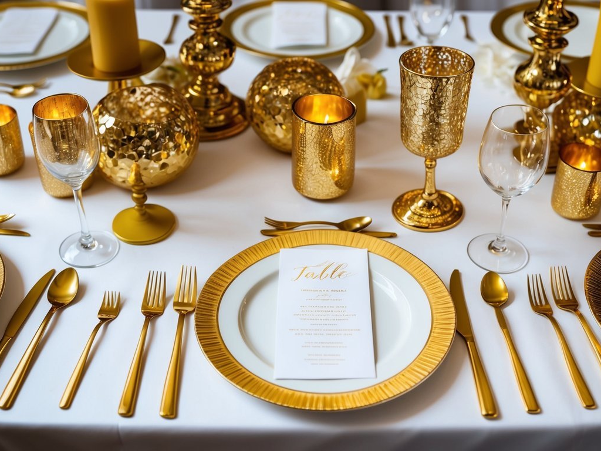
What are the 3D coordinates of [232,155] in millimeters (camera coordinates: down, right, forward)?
(-121, -118, 1148)

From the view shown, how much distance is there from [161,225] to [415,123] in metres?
0.40

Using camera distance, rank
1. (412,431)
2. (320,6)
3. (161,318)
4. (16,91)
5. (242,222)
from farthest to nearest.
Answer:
1. (320,6)
2. (16,91)
3. (242,222)
4. (161,318)
5. (412,431)

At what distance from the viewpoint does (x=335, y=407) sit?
0.68 m

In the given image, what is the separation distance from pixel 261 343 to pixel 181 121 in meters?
0.41

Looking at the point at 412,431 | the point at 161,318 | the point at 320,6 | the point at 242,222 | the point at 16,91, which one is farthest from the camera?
the point at 320,6

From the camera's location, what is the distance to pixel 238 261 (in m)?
0.88

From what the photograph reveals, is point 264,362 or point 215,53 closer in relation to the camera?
point 264,362

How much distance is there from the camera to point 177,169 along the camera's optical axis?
1031 mm

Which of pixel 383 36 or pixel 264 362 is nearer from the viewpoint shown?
pixel 264 362

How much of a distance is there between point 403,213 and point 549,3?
0.41 meters

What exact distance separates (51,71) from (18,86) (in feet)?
0.27

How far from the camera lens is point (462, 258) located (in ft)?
2.99

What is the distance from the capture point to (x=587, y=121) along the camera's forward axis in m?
1.02

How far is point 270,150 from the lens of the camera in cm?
117

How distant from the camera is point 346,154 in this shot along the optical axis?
3.20 feet

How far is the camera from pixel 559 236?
0.95 m

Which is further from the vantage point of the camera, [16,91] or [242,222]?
[16,91]

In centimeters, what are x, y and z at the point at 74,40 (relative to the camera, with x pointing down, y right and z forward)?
(-40, -49, 145)

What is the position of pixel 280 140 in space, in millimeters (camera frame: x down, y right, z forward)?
(-142, -33, 1101)

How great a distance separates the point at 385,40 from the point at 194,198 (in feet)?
2.27

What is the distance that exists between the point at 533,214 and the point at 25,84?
39.4 inches

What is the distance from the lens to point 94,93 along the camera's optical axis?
51.7 inches
